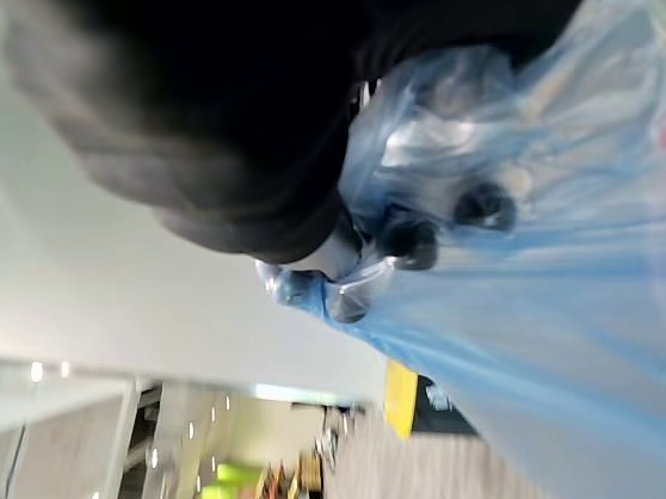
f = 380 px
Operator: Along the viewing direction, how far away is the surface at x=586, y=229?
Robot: About 14.7 cm.
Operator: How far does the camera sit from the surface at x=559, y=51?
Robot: Close to 11.2 cm.
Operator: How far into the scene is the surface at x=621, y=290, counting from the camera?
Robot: The camera is 12.9 cm from the surface at x=621, y=290.
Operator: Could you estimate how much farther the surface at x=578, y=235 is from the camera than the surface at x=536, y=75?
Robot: Something like 3.8 cm.
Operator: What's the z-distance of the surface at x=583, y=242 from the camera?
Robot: It's roughly 14.5 cm from the lens.
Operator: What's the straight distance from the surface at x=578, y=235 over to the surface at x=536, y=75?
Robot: About 6.9 cm, straight-line.
